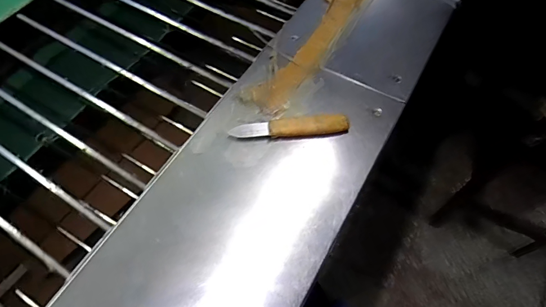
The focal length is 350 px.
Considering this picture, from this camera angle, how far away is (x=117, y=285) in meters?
0.385

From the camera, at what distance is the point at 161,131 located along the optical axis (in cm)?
113.6

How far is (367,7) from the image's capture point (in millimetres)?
617

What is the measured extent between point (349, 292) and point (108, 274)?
822 mm

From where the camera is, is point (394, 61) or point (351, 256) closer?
point (394, 61)

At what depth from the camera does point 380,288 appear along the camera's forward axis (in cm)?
105.8

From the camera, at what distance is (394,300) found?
104.1 cm

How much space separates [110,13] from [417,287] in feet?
4.259

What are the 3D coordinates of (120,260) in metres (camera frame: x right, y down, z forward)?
(-0.173, 0.121, 0.398)

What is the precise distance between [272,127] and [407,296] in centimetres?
83.9

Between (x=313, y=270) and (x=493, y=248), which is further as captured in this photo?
(x=493, y=248)

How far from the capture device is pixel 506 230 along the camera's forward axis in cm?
108.7

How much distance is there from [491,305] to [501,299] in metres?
0.042

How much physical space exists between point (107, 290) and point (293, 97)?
341 mm

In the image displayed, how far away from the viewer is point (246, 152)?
0.472m

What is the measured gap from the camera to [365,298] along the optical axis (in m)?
1.041

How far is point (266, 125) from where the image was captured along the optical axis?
480 millimetres

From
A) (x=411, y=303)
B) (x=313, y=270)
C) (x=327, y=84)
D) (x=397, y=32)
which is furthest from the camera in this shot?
(x=411, y=303)

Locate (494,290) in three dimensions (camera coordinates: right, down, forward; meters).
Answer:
(0.673, 0.417, 1.064)

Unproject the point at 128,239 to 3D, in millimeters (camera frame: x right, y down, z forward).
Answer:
(-170, 101, 412)

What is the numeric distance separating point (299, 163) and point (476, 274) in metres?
0.932

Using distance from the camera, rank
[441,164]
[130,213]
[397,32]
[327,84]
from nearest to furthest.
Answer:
[130,213] → [327,84] → [397,32] → [441,164]

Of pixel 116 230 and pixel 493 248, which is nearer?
pixel 116 230
